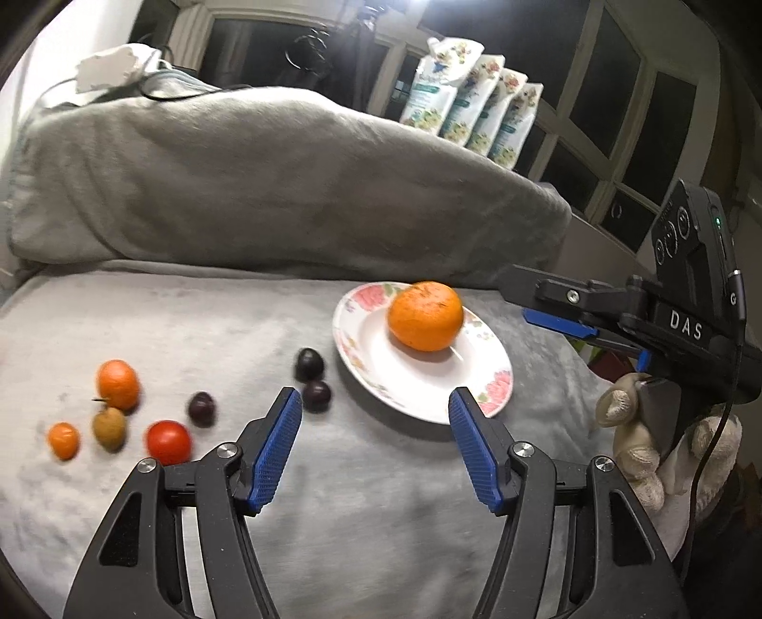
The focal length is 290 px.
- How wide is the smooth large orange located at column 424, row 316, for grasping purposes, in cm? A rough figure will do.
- 7 centimeters
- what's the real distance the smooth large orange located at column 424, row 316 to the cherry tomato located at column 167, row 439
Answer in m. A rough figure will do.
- 0.22 meters
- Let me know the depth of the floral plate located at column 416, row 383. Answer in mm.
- 258 millimeters
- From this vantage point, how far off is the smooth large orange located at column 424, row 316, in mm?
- 256 millimeters
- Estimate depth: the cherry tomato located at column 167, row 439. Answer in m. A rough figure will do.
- 0.13 meters
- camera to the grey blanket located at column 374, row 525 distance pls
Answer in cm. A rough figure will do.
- 15 centimeters
